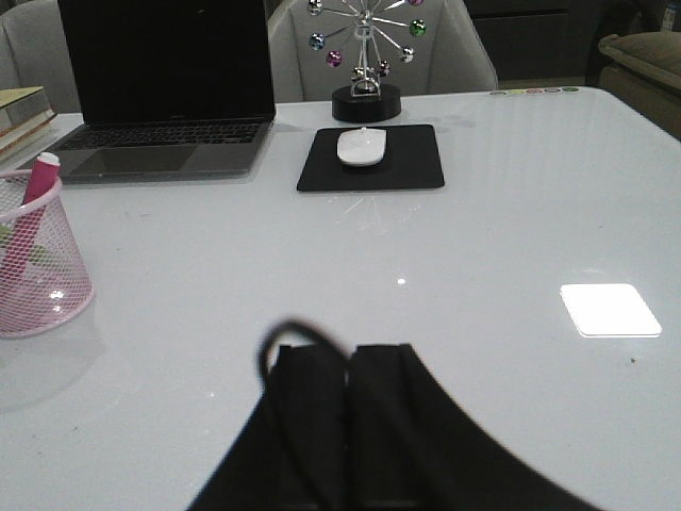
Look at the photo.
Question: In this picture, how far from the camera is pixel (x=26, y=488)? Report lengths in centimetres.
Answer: 28.6

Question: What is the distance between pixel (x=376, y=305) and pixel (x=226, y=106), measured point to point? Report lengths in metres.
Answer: 0.514

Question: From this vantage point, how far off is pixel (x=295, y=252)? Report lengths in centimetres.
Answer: 47.4

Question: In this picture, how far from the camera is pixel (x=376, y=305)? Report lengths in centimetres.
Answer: 40.2

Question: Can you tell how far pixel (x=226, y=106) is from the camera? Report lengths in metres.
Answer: 0.802

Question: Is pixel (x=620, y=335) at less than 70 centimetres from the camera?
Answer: Yes

